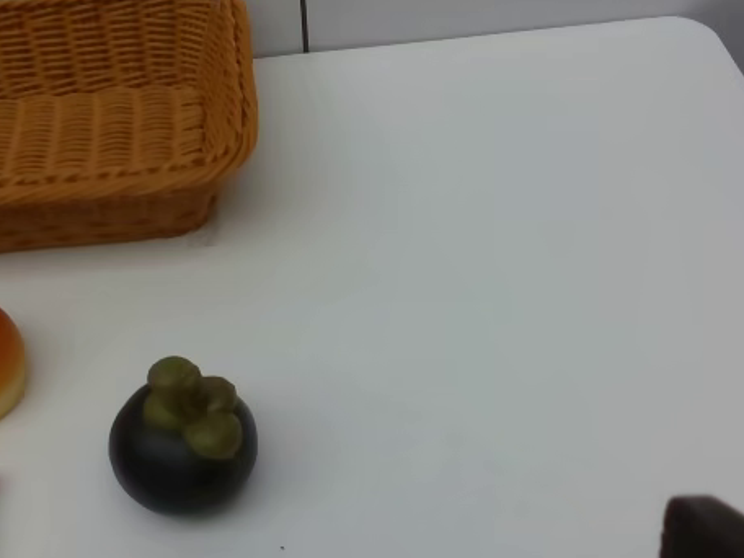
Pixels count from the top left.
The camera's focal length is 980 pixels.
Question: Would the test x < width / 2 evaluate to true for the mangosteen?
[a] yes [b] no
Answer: a

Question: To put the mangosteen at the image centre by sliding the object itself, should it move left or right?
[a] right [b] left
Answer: a

